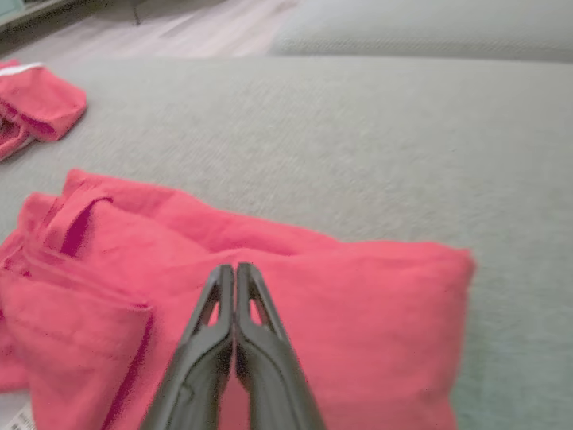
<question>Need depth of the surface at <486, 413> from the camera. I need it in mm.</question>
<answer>150 mm</answer>
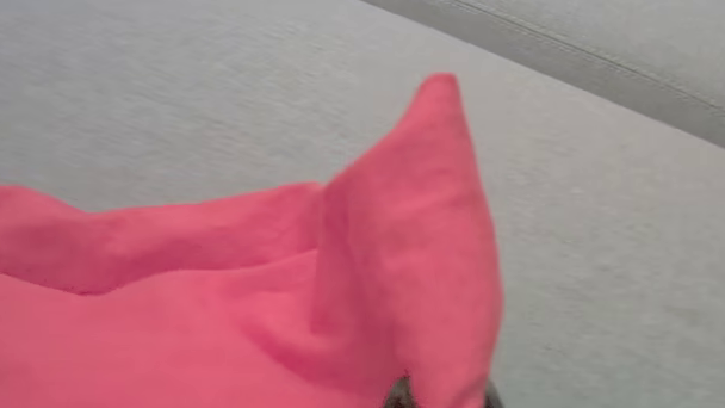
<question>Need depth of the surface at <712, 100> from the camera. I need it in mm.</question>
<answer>493 mm</answer>
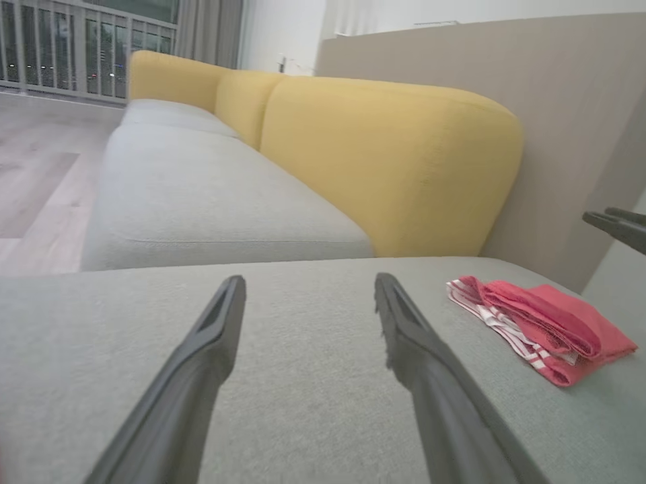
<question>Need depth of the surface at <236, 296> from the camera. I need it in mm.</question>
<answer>93 mm</answer>
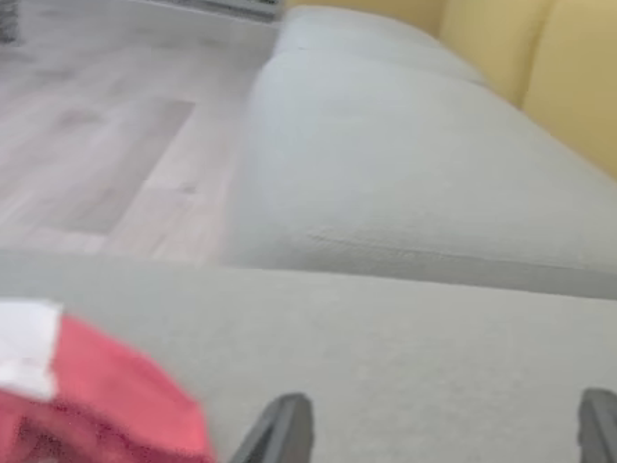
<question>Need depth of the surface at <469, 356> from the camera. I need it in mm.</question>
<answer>379 mm</answer>
